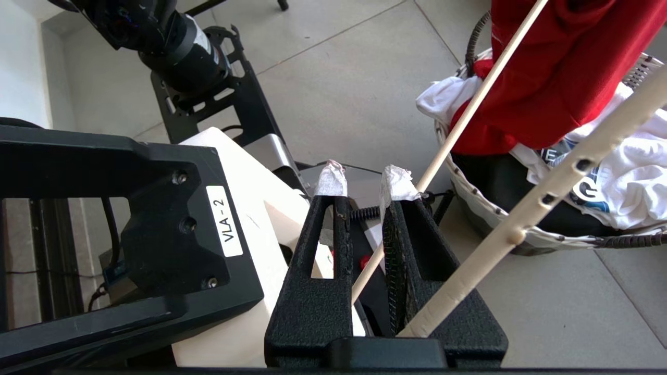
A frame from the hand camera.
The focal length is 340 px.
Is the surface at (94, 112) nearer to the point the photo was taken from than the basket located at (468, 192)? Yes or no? No.
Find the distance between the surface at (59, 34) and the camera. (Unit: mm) About 1412 millimeters.
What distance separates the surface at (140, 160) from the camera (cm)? About 17 centimeters.
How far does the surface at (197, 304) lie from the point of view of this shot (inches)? About 6 inches.
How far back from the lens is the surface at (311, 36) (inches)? About 44 inches.
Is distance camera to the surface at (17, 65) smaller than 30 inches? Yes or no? No.
